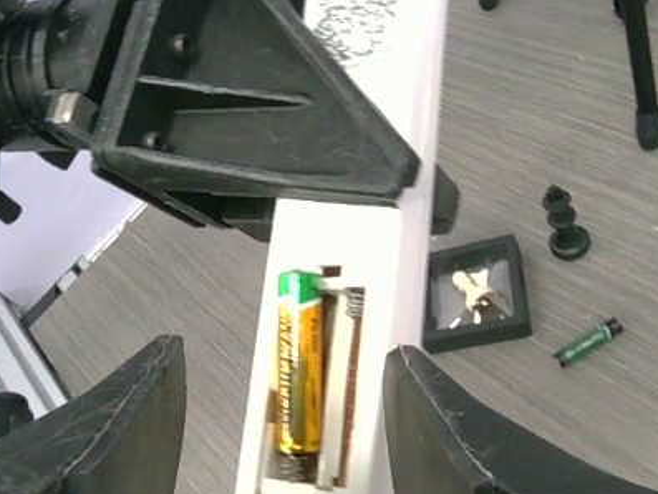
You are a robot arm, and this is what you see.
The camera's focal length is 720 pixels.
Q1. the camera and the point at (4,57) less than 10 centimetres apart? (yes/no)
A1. no

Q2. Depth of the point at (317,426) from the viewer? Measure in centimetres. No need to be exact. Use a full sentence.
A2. Measured from the camera, the point at (317,426) is 16 centimetres away.

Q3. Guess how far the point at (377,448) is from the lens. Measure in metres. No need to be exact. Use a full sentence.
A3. From where the picture was taken, the point at (377,448) is about 0.15 metres away.

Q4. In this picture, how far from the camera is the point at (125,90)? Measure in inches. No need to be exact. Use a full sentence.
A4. The point at (125,90) is at a depth of 8 inches.

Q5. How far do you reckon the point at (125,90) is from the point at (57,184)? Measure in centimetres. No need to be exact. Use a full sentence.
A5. As the crow flies, the point at (125,90) to the point at (57,184) is 60 centimetres.

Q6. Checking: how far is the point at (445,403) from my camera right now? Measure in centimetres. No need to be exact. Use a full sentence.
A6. The point at (445,403) has a depth from the camera of 11 centimetres.

